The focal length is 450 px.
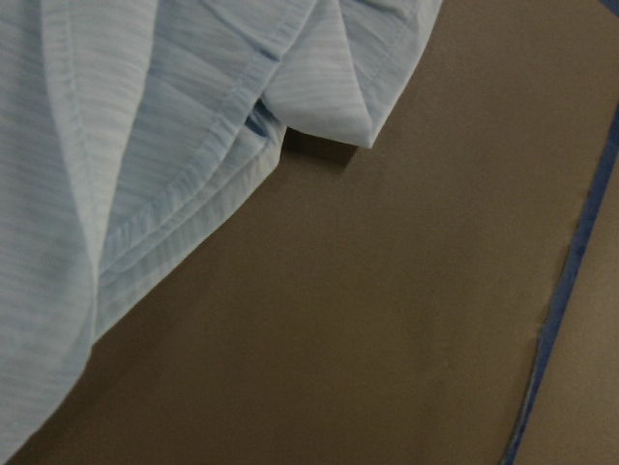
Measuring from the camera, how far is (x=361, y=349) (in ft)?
0.588

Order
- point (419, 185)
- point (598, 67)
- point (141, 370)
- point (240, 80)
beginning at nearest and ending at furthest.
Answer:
1. point (141, 370)
2. point (240, 80)
3. point (419, 185)
4. point (598, 67)

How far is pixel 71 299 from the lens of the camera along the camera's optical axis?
0.147 meters

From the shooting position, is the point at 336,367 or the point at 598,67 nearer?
the point at 336,367

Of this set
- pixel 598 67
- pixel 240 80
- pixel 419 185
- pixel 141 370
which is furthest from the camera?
pixel 598 67

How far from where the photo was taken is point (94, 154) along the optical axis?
15.4 cm

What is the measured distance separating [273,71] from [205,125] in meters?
0.036

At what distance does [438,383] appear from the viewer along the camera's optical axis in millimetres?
189

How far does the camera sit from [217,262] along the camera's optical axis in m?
0.165

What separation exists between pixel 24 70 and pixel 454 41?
179 mm

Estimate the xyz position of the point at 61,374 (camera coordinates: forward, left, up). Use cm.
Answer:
(14.4, 8.0, -4.6)

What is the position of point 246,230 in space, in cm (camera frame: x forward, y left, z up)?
(16.9, 2.4, 0.0)

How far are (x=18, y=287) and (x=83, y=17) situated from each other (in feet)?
0.312

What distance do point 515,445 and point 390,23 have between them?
195 mm

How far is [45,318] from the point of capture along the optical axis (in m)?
0.144

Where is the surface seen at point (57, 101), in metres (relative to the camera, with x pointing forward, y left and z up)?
(0.152, 0.086, 0.044)

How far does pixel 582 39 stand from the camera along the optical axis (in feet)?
0.787

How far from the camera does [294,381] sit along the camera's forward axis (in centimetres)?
16.9

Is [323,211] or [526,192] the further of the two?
[526,192]

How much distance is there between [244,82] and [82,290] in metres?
0.096

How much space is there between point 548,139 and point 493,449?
14.9 centimetres

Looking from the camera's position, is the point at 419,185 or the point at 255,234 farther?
the point at 419,185

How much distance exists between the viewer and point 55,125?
0.498 feet
